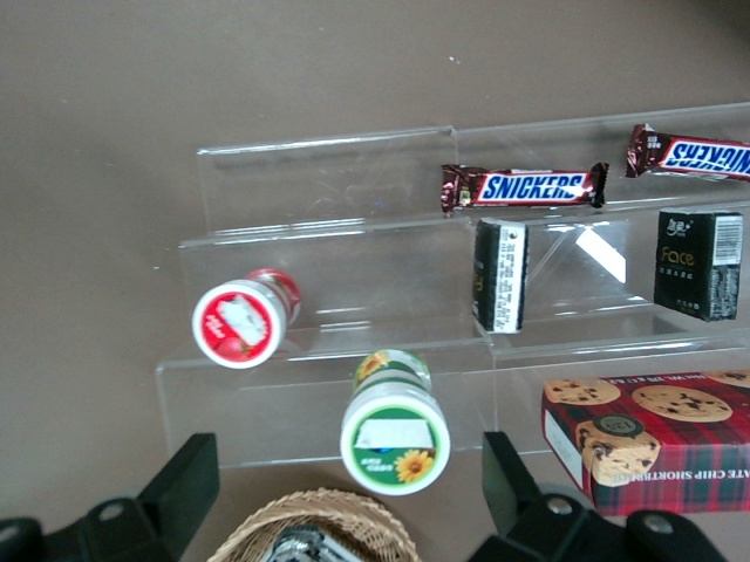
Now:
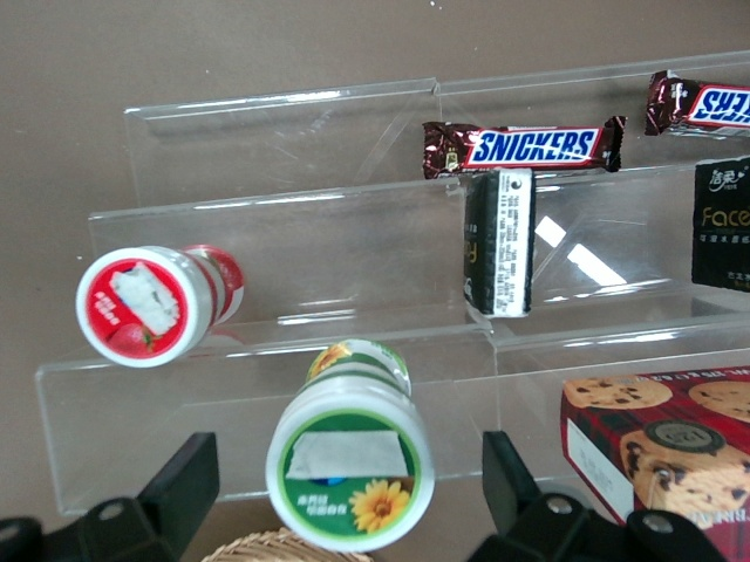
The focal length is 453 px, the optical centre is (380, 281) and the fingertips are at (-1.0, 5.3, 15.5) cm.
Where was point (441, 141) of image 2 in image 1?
[456, 180]
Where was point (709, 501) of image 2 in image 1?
[627, 467]
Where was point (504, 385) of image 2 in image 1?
[500, 379]
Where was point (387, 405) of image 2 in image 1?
[419, 403]
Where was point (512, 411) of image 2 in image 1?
[506, 400]
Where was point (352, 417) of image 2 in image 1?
[397, 410]
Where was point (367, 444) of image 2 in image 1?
[406, 427]
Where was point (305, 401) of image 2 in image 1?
[365, 399]
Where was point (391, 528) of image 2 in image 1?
[421, 480]
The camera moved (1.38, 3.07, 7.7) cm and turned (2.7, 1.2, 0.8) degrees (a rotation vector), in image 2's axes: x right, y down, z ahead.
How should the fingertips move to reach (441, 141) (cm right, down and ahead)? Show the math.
Match in image 1: (456, 180)
Lens distortion: small
Corrected for the turn = (456, 180) rotated by (-2.7, -1.2, -0.8) degrees = (444, 202)
Shift in y = 202 - 141 = 61 px
Pixels from centre = 202 - 281 = -79 px
Depth = (focal length * move down - pixels from centre * move ahead) / shift = (453 * 3.07 - (-79) * 7.7) / 61 = (1390.71 - (-608.3)) / 61 = 1999.01 / 61 = 32.8 cm
Right of the camera = (x - centre x) * depth / focal length = (441 - 380) * 32.8 / 453 = 4.4 cm
Down from the camera = (y - centre y) * depth / focal length = (141 - 281) * 32.8 / 453 = -10.1 cm
From the fingertips = (right, down, depth) - fingertips = (4.4, -10.1, 32.8) - (-1.0, 5.3, 15.5) = (5.4, -15.4, 17.3) cm
If I closed now, would that point be between the fingertips? no
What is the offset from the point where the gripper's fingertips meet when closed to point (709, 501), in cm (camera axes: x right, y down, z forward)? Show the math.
Match in image 1: (627, 467)
Lens distortion: small
Corrected for the turn = (627, 467) rotated by (-2.7, -1.2, -0.8) degrees = (622, 487)
Shift in x = 622 - 709 = -87 px
Pixels from centre = 622 - 380 = 242 px
Depth = (focal length * move right - pixels from centre * move ahead) / shift = (453 * 1.38 - 242 * 7.7) / (-87) = (625.14 - 1863.4) / (-87) = -1238.26 / (-87) = 14.2 cm
Right of the camera = (x - centre x) * depth / focal length = (709 - 380) * 14.2 / 453 = 10.3 cm
Down from the camera = (y - centre y) * depth / focal length = (501 - 281) * 14.2 / 453 = 6.9 cm
From the fingertips = (right, down, depth) - fingertips = (10.3, 6.9, 14.2) - (-1.0, 5.3, 15.5) = (11.3, 1.6, -1.3) cm
If I closed now, would that point be between the fingertips? no
